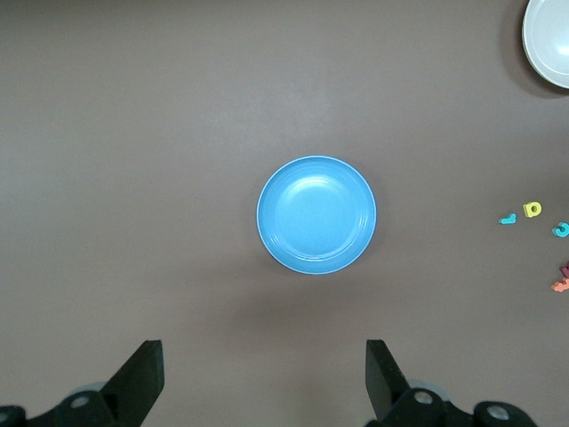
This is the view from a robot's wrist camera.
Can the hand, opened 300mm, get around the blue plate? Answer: yes
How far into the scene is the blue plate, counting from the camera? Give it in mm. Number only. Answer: 587
